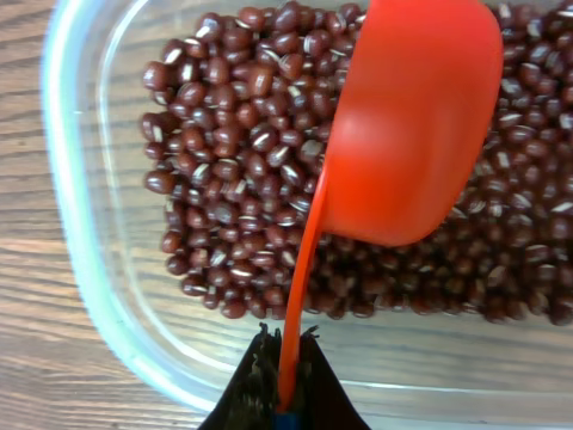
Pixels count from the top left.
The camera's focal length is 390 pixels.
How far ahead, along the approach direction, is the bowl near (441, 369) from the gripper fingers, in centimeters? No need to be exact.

5 cm

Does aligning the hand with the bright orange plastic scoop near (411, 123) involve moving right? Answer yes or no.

yes

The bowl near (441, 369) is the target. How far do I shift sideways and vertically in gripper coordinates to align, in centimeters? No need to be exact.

right: 6 cm / down: 6 cm

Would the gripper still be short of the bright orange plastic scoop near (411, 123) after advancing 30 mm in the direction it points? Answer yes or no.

no

